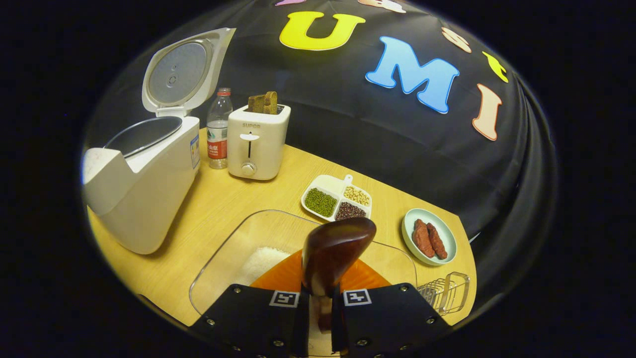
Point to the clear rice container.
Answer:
(223, 258)

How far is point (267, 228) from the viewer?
0.252 m

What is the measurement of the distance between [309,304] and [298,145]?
61.1 centimetres

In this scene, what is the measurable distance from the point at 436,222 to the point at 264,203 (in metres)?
0.461

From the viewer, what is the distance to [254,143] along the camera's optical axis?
28.0 centimetres

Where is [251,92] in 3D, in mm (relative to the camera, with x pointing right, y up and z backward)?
(-279, 423, -527)

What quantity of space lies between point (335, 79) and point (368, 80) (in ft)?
0.390

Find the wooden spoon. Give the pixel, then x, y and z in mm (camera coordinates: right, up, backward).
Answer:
(334, 253), at (7, -35, -64)

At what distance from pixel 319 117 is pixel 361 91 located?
19.0 cm

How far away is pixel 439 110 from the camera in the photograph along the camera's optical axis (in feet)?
1.385

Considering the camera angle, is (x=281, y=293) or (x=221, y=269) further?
(x=221, y=269)

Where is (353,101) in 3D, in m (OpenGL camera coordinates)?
(0.121, 0.325, -0.494)

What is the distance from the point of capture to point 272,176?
0.352m

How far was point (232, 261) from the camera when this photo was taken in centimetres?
18.2

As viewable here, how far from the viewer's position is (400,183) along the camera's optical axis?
59.9cm

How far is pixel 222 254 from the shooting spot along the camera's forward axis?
18.4 centimetres

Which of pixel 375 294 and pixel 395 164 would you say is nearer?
pixel 375 294

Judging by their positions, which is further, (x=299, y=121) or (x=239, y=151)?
(x=299, y=121)

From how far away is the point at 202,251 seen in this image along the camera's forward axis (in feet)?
0.584
